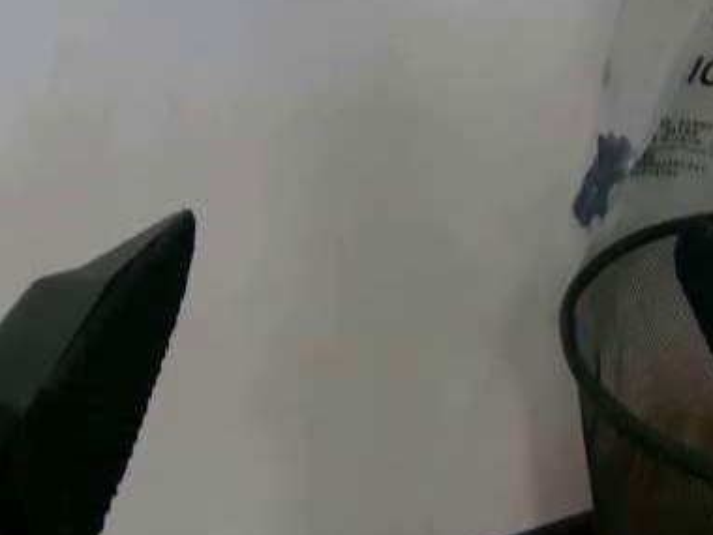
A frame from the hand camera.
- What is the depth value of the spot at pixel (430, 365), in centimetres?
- approx. 48 cm
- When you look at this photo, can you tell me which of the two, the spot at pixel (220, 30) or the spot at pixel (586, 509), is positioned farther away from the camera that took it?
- the spot at pixel (586, 509)
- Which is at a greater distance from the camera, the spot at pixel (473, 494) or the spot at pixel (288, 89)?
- the spot at pixel (473, 494)
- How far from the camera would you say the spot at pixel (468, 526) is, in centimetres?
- approx. 54 cm
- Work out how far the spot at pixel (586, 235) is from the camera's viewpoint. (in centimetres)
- approx. 46 cm
